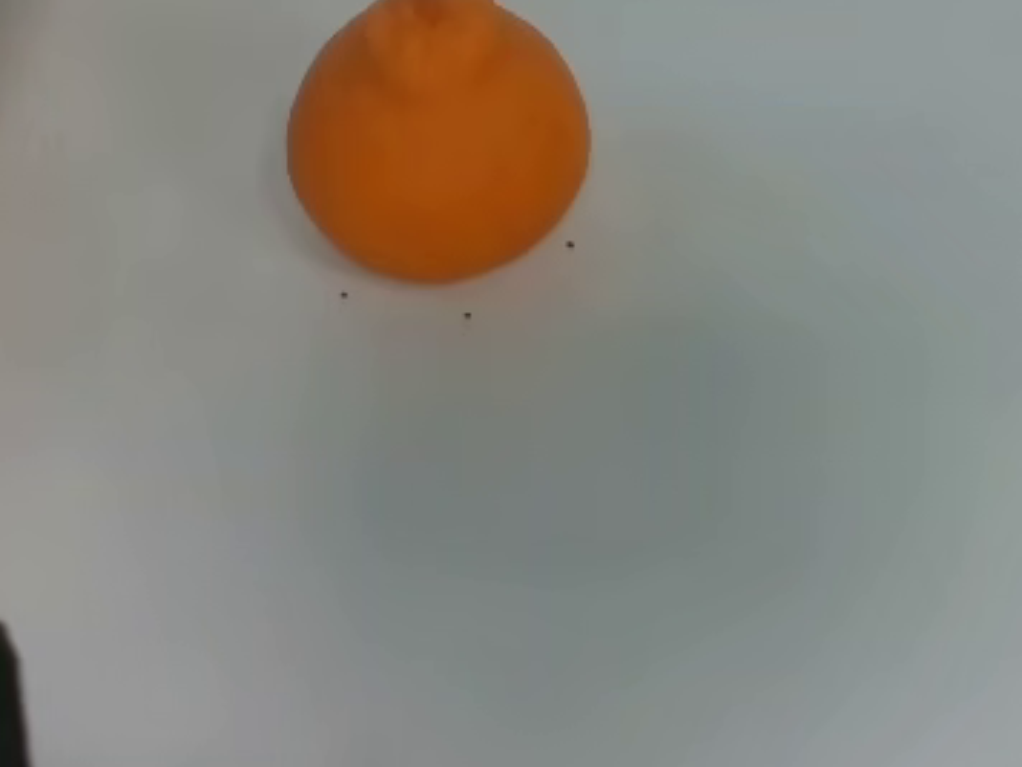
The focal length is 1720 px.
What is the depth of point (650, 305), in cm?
48.3
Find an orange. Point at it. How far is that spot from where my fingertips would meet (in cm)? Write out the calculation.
Where the fingertips would meet: pixel (681, 745), depth ≈ 12.0 cm
Orange: pixel (437, 133), depth ≈ 44.5 cm
Ahead = object depth − fingertip depth = 44.5 − 12.0 = 32.5 cm
Right of the fingertips ≈ -5.0 cm
Down from the fingertips ≈ -7.4 cm
Total distance = √(ahead² + right² + down²) = √(32.5² + (-5.0)² + (-7.4)²) = 33.7 cm
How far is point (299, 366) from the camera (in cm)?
47.5
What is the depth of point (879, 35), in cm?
55.3
